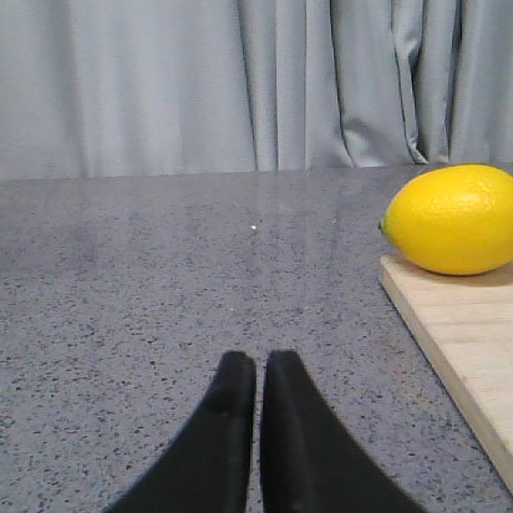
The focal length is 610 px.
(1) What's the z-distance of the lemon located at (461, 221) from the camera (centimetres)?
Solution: Estimated at 34.5 centimetres.
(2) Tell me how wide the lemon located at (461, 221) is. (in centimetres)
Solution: Close to 7.4 centimetres.
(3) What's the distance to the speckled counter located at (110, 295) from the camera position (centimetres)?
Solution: 40.5 centimetres or so.
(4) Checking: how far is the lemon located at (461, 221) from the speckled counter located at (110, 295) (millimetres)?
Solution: Best guess: 226 millimetres.
